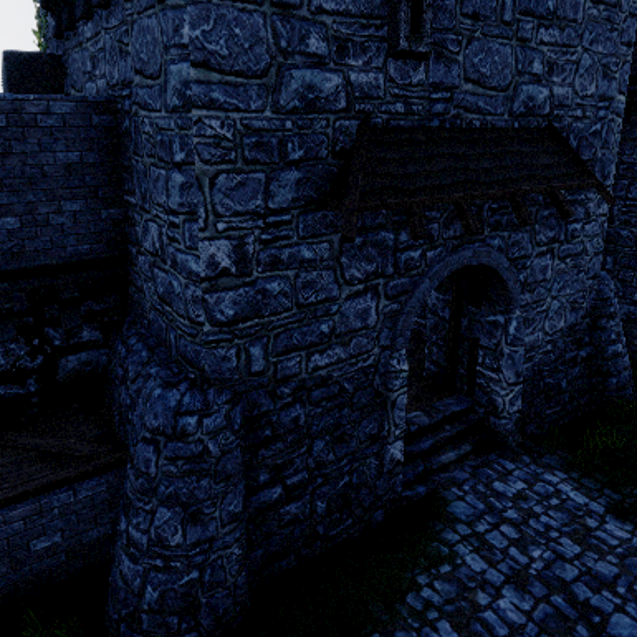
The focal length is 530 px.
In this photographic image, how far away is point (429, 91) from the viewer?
7679 millimetres

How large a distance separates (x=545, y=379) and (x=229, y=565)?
7870mm

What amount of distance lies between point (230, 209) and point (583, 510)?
26.1 feet

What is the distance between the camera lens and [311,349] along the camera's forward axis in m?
7.93

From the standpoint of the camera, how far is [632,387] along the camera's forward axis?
1317 cm

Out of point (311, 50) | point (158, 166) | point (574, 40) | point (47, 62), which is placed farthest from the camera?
point (47, 62)

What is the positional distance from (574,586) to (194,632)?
5.27 metres

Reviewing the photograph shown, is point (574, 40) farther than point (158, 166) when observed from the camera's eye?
Yes

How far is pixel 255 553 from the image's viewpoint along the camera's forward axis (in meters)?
7.83

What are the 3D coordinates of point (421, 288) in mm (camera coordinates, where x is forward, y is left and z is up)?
(8740, -1705, 527)

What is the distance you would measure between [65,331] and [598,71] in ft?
36.6

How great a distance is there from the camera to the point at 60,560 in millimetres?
8057

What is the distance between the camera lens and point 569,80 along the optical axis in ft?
31.1

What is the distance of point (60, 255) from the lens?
8442 mm

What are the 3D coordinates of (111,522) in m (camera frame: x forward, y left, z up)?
(8.33, 3.08, -2.98)

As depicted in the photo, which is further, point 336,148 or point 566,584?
point 566,584

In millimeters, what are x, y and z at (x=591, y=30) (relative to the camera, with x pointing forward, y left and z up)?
(9408, -5171, 5452)

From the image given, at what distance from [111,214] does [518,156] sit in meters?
6.95

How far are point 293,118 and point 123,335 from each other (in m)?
4.97

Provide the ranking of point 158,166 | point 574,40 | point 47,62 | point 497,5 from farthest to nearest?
point 47,62 → point 574,40 → point 497,5 → point 158,166

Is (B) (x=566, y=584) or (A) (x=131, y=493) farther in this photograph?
(B) (x=566, y=584)

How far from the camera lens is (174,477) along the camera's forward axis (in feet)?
22.6

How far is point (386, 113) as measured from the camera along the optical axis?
7.36 metres
